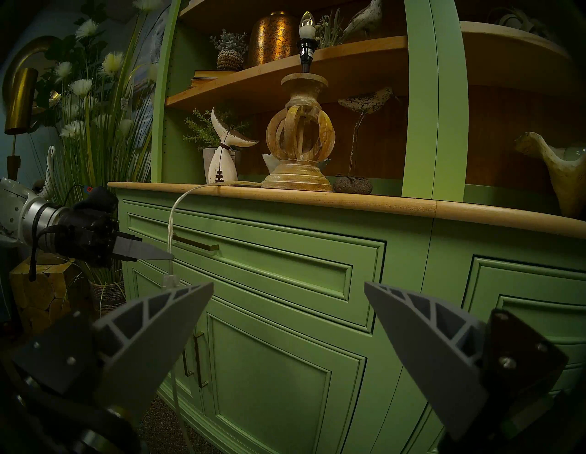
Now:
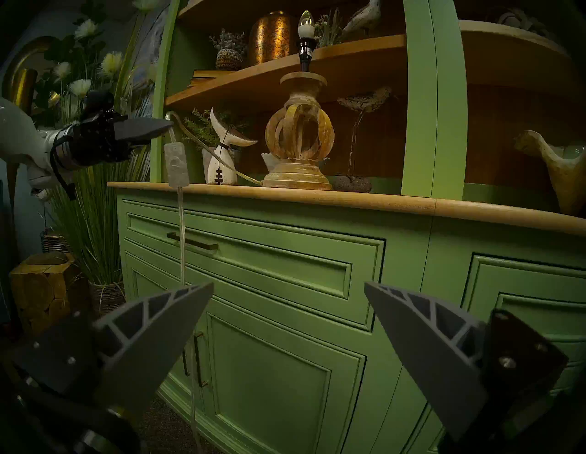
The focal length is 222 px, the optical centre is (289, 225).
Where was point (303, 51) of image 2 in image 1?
[304, 52]
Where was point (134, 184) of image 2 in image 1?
[134, 184]
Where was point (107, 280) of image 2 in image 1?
[108, 280]
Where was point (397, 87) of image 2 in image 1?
[398, 88]
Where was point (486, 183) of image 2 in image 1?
[487, 184]
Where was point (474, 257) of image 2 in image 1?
[475, 259]
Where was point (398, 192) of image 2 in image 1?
[399, 194]
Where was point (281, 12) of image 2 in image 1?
[282, 13]
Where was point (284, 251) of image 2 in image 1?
[284, 252]
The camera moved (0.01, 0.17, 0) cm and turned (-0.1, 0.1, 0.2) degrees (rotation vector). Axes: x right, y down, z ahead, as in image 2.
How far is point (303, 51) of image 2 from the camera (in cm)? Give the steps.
Same point in image 1: (304, 52)
Lens distortion: too large to triangulate
Estimated depth ≈ 41.5 cm
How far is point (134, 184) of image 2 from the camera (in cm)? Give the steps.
Same point in image 1: (134, 184)
Lens distortion: too large to triangulate
Estimated depth ≈ 59.0 cm
